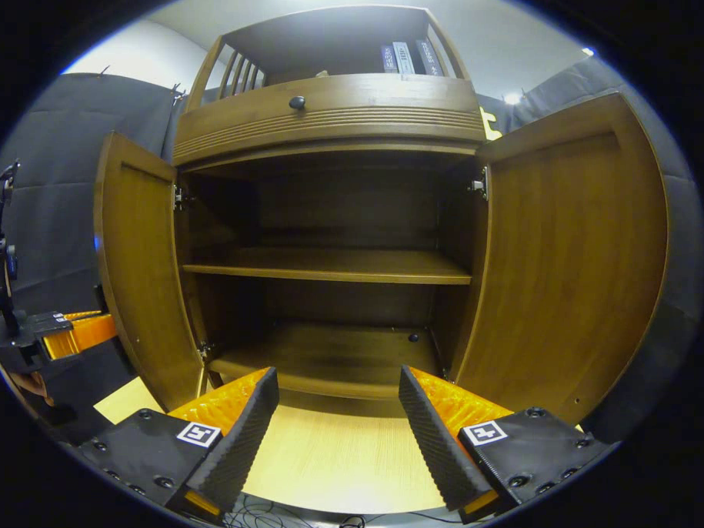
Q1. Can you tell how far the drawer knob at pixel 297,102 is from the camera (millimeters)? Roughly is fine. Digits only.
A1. 266

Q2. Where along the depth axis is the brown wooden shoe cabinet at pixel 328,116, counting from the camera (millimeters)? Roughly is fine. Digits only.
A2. 278

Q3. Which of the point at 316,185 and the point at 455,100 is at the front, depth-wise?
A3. point at 455,100

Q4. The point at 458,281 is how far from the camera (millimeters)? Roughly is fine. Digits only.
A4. 329

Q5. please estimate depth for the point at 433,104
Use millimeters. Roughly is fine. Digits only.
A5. 255

